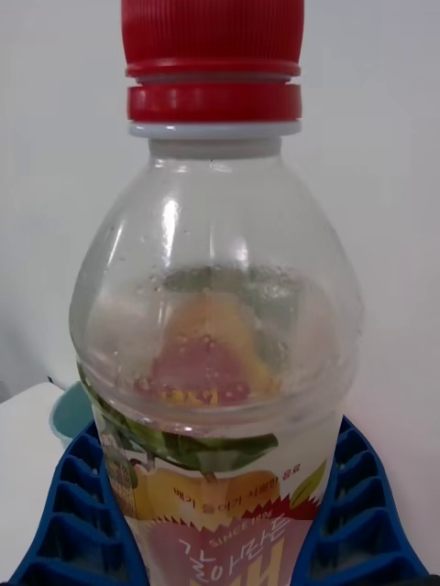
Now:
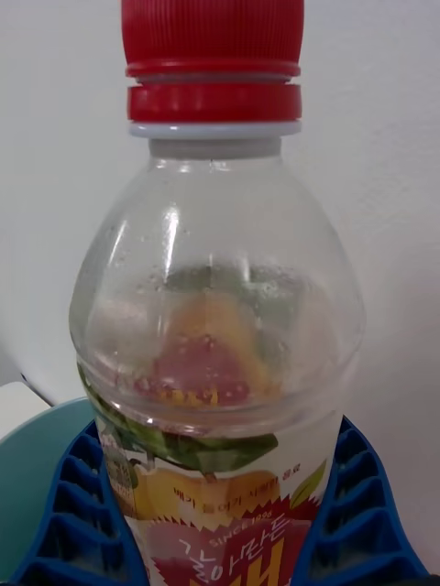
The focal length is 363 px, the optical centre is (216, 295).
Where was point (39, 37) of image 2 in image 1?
[118, 117]
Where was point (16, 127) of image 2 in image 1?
[88, 169]
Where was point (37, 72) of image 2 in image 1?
[112, 136]
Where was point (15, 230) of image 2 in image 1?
[73, 242]
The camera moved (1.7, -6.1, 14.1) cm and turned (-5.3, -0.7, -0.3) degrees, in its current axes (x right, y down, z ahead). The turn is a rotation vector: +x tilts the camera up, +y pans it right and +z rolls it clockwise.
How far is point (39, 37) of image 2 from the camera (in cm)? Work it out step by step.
Same point in image 1: (118, 117)
Lens distortion: too large to triangulate
Estimated depth ≈ 24.8 cm
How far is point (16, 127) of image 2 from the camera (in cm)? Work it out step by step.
Same point in image 1: (88, 169)
Lens distortion: small
Without the rotation = (88, 169) rotated by (5.3, 0.7, 0.3) degrees = (89, 130)
Shift in x = 89 - 16 = 73 px
Pixels from centre = 89 - 216 = -127 px
Depth = (focal length × move right - pixels from centre × move ahead) / shift = (363 × 1.7 - (-127) × 14.1) / 73 = (617.1 - (-1790.7)) / 73 = 2407.8 / 73 = 33.0 cm
